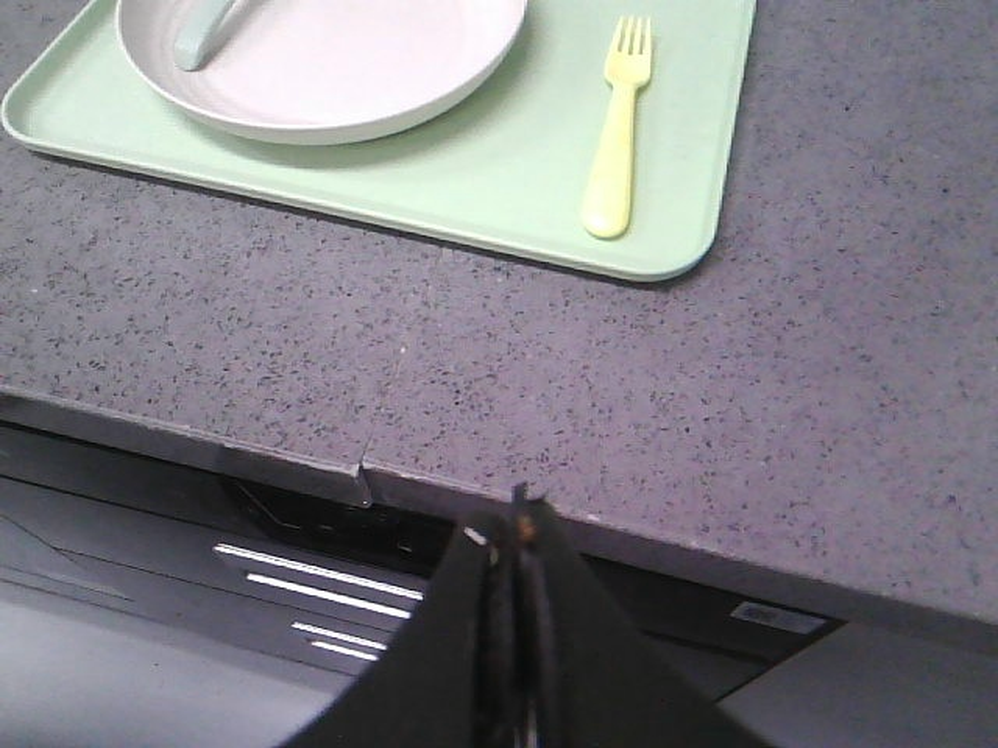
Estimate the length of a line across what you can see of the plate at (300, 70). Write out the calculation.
True span ≈ 18.1 cm
Opposite edges: (139, 72), (490, 72)
Apparent span = 490 − 139 = 351 px
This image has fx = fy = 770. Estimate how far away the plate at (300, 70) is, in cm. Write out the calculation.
Depth = focal length × true span / apparent span = 770 × 18.1 / 351 = 39.7 cm
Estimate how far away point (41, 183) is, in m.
0.395
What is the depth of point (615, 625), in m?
0.080
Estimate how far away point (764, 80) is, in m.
0.435
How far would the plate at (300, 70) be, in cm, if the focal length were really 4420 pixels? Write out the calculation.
Depth = focal length × true span / apparent span = 4420 × 18.1 / 351 = 227.9 cm
